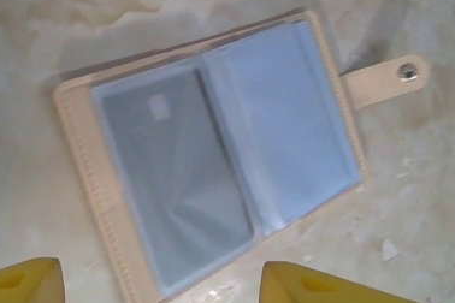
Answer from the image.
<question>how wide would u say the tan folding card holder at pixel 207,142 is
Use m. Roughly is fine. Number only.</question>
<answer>0.10</answer>
